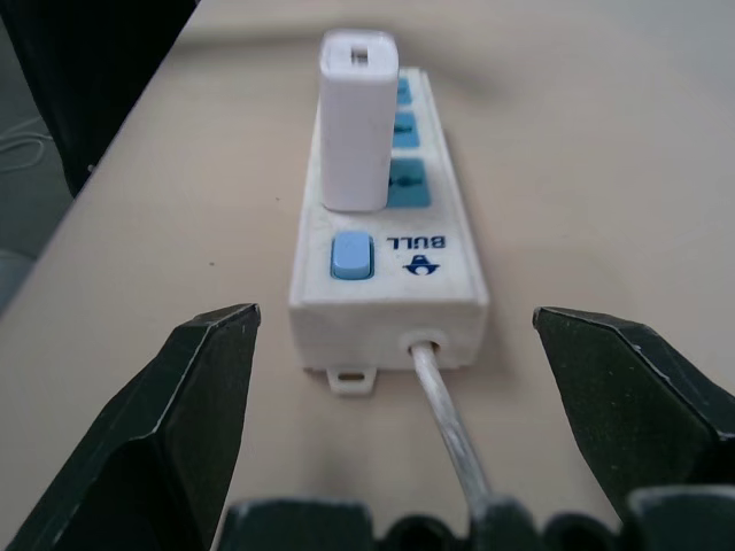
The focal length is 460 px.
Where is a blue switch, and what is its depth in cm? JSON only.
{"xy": [350, 247], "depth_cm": 13.5}
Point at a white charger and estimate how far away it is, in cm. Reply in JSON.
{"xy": [358, 60], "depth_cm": 12.9}
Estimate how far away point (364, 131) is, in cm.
13.4
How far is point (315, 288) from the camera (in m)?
0.13
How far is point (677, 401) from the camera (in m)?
0.06
